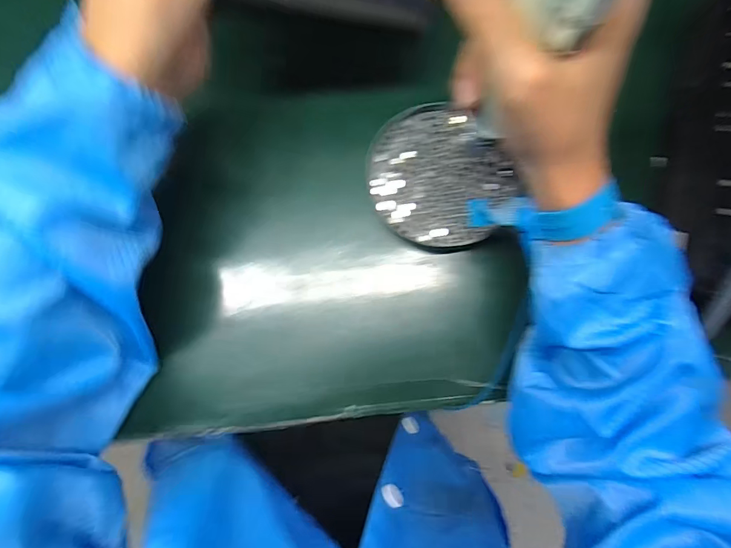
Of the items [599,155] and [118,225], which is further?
[118,225]

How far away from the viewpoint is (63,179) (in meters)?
0.21

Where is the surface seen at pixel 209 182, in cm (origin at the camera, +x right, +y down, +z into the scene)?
(-12.2, -7.3, 33.7)

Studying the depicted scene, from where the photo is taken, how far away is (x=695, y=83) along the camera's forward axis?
30.3cm

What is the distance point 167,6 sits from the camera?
204mm

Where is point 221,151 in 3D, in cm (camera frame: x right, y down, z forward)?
(-11.4, -9.9, 34.0)

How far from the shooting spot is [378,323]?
0.34m

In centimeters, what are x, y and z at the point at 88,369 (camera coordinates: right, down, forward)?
(-17.0, 5.9, 26.7)

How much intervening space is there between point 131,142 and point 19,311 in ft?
0.34

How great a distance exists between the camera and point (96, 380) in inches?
10.81

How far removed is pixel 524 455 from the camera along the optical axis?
0.956 ft

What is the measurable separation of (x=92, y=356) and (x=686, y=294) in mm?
365

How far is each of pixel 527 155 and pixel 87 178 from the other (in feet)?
0.73

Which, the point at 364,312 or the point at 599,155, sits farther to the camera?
the point at 364,312

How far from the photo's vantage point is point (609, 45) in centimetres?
17.7

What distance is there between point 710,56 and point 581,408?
28.5 cm

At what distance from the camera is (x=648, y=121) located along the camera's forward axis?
348 mm

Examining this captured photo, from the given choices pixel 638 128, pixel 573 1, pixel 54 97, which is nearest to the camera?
pixel 573 1

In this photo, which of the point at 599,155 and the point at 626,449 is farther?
the point at 626,449

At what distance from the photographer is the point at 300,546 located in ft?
0.86

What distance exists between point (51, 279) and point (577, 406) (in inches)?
11.70

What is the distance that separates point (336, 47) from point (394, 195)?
12.9cm

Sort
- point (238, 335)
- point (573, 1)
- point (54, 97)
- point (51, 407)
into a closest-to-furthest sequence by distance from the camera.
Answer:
point (573, 1)
point (54, 97)
point (51, 407)
point (238, 335)
